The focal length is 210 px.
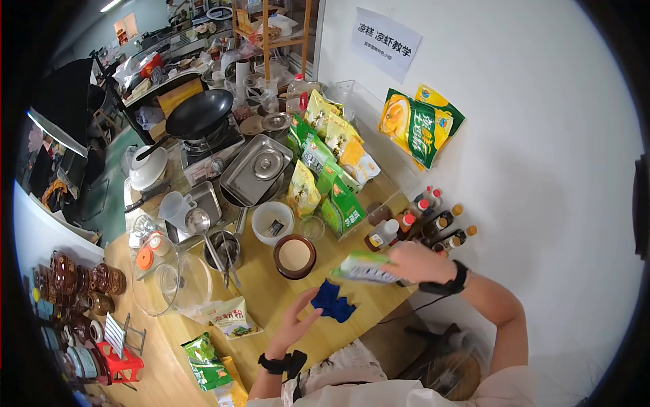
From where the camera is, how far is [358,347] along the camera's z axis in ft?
1.843

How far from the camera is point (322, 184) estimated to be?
724 millimetres

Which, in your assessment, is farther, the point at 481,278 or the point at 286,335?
the point at 286,335

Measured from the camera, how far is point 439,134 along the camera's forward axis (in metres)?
0.537

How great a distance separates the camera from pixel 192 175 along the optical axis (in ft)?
2.350

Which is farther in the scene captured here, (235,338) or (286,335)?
(235,338)

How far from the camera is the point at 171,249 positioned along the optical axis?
61.5 centimetres

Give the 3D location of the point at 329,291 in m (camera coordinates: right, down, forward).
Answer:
(-0.011, 0.285, 0.673)

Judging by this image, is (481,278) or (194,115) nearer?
(481,278)

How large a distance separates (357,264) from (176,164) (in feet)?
3.254

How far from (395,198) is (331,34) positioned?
824 millimetres

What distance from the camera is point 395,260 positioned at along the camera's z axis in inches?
13.47

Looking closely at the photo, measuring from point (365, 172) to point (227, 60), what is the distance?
1.326 metres

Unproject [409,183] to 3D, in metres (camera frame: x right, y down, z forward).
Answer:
(0.332, -0.103, 0.853)

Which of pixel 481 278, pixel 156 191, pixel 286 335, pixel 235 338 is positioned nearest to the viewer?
pixel 481 278

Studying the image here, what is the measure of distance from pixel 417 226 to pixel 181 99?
2.458 meters

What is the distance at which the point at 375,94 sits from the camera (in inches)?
28.90

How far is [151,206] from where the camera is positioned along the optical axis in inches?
26.55

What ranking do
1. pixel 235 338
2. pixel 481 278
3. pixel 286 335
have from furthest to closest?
1. pixel 235 338
2. pixel 286 335
3. pixel 481 278

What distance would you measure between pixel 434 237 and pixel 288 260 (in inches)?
21.76

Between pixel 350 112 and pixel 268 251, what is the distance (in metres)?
0.577

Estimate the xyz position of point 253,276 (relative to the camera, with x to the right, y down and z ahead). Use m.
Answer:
(-0.282, 0.245, 0.679)

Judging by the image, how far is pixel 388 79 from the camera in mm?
639
